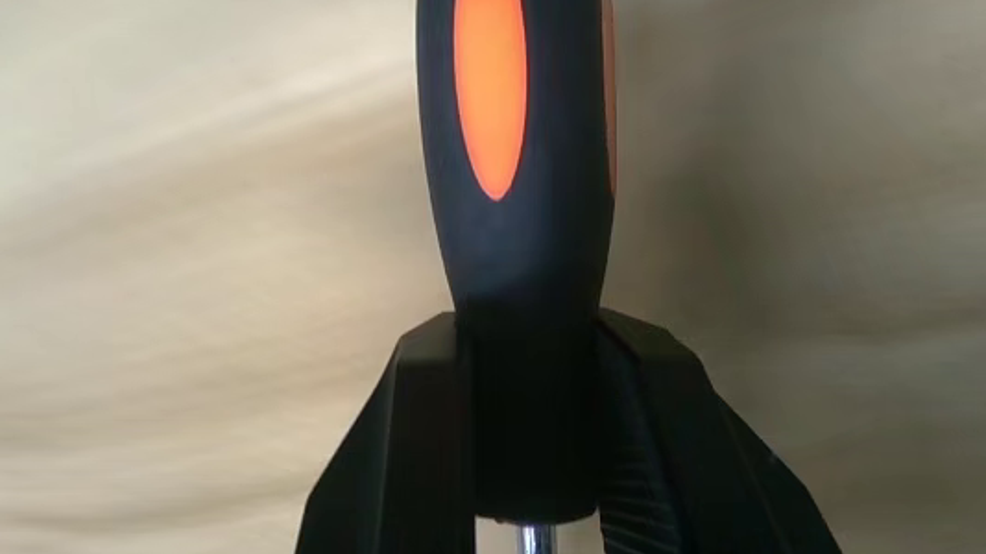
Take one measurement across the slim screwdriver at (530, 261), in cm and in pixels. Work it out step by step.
Real size ≈ 1.9 cm
Endpoints: (445, 264), (604, 259)
Size in pixels = sqrt((604 - 445)^2 + (264 - 259)^2) = 159 px
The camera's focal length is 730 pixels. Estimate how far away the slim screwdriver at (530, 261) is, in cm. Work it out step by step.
Depth = focal length * real size / size in pixels = 730 * 1.9 / 159 = 8.7 cm
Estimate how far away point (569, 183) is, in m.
0.08
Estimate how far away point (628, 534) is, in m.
0.07
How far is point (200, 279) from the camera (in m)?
0.16
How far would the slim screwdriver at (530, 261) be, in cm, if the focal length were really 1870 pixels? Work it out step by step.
Depth = focal length * real size / size in pixels = 1870 * 1.9 / 159 = 22.3 cm
